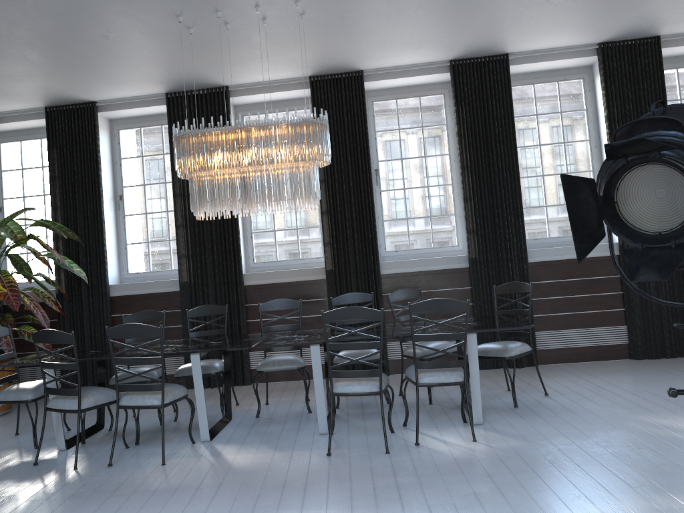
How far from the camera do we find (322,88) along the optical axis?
6.46 meters

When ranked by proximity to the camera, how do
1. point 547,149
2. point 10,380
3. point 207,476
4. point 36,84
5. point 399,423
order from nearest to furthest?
point 207,476
point 399,423
point 10,380
point 36,84
point 547,149

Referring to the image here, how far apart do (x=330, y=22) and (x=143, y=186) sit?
3272 mm

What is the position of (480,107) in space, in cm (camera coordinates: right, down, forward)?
(148, -133, 632)

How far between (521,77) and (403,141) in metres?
1.49

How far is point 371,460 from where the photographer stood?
12.1 feet

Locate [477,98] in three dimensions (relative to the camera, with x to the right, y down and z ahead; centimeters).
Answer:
(145, -143, 630)

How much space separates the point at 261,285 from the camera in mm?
6531

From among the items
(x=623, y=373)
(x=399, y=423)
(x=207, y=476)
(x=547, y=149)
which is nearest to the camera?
(x=207, y=476)

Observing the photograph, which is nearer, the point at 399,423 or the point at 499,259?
the point at 399,423

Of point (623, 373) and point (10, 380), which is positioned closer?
point (10, 380)

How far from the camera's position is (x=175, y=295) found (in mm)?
6636

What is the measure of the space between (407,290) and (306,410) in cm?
142

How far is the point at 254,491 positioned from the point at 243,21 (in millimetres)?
3599

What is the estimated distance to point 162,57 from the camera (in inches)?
220

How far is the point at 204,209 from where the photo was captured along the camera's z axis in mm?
4676

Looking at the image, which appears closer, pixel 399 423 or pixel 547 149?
pixel 399 423

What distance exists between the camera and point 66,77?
5.90 m

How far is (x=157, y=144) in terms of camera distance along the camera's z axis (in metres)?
7.11

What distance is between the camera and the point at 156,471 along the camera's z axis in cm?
383

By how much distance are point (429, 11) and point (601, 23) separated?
5.99ft

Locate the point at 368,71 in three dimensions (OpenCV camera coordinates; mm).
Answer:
(289, -1770, 6483)

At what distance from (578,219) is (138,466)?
11.8ft
